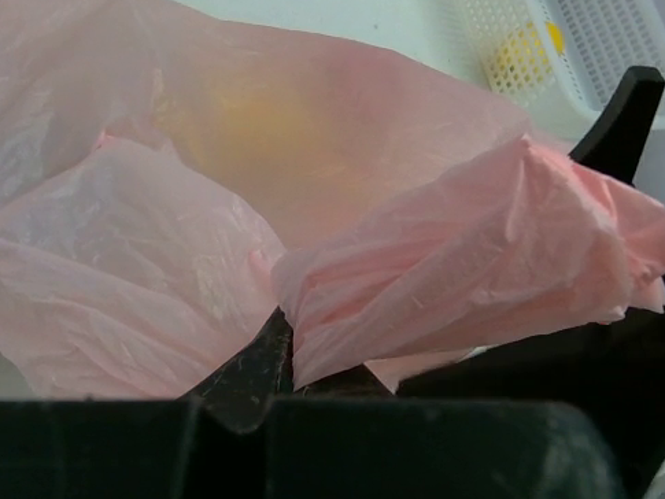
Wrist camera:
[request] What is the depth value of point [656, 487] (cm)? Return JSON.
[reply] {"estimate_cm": 54.5}
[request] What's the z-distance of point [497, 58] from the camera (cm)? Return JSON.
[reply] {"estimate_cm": 59.2}
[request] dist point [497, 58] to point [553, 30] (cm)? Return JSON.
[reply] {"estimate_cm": 8.4}
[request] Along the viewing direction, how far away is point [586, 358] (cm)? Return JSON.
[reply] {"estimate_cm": 15.2}
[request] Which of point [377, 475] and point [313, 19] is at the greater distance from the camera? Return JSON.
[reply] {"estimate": "point [313, 19]"}
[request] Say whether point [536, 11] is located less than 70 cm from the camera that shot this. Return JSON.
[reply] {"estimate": true}
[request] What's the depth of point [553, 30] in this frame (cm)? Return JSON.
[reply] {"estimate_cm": 61.3}
